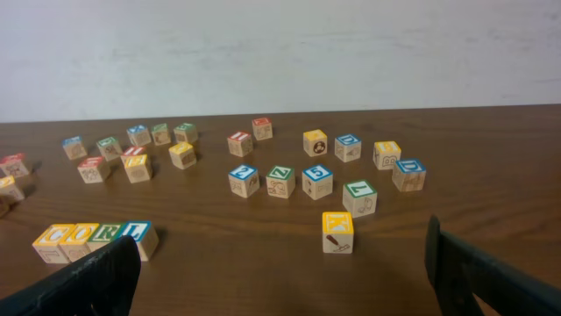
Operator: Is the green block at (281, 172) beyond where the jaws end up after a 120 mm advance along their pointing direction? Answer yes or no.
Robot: yes
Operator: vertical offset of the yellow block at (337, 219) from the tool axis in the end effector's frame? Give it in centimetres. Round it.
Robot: down: 11 cm
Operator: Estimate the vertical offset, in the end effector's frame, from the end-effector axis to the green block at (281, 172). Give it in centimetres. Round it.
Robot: down: 10 cm
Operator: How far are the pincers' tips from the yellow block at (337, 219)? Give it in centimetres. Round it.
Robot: 21 cm
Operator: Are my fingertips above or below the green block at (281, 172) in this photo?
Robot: below
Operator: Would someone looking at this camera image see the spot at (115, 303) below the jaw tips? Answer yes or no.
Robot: yes
